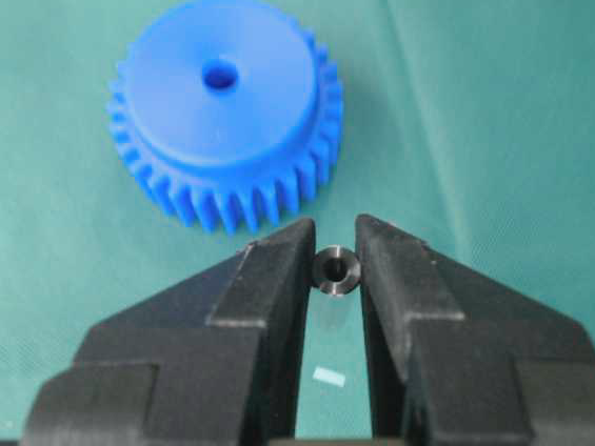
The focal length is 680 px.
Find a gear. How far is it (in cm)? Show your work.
Position in the image: (225, 108)
Edges: (145, 31), (313, 198)
Size in the image = √((313 − 145)² + (198 − 31)²) = 237 px
True size ≈ 8.5 cm
Depth = focal length × true size / size in the image = 680 × 8.5 / 237 = 24.4 cm
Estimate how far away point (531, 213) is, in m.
0.27
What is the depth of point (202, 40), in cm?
24.1
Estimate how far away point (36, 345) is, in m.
0.25
